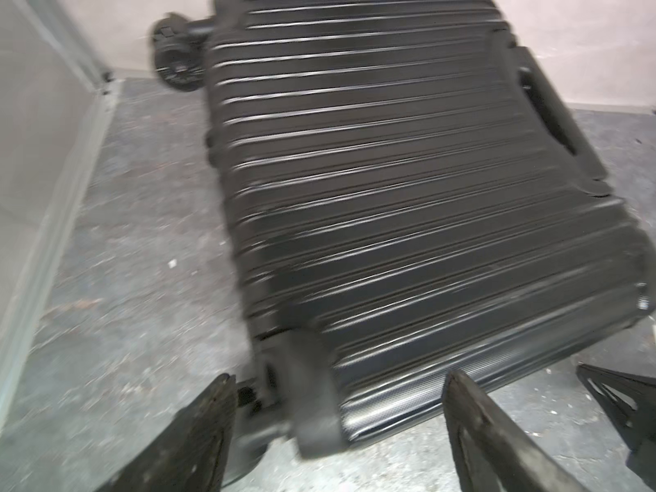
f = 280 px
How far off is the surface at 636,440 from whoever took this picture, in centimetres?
26.4 cm.
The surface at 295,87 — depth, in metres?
0.233 m.
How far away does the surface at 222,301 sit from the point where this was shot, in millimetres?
392 mm.
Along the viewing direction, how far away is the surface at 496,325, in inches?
7.2 in.
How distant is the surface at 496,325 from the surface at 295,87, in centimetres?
23.2 cm.
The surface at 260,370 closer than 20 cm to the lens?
Yes.
